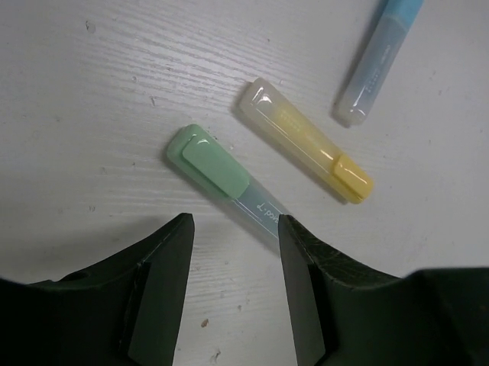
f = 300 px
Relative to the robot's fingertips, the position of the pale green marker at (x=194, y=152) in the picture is higher.
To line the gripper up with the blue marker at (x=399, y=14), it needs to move 11.2 centimeters to the right.
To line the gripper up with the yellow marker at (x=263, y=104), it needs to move 1.6 centimeters to the right.
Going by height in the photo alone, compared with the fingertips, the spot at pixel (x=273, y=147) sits higher.
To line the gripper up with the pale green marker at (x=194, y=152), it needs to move 2.1 centimeters to the left.
